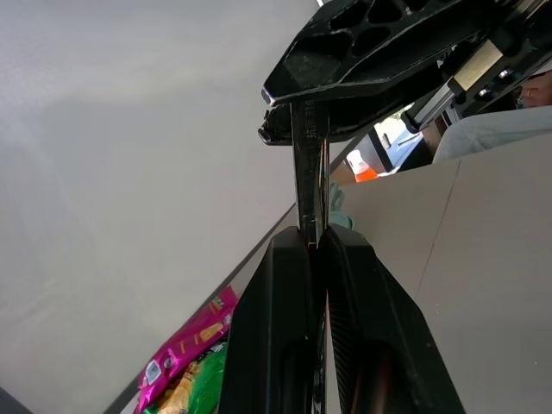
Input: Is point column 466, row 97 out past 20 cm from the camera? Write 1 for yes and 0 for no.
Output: 0
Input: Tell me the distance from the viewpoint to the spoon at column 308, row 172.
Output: Somewhere near 9.4 cm.
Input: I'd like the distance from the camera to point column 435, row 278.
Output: It's 40.3 cm away.
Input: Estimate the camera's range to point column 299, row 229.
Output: About 9.9 cm.
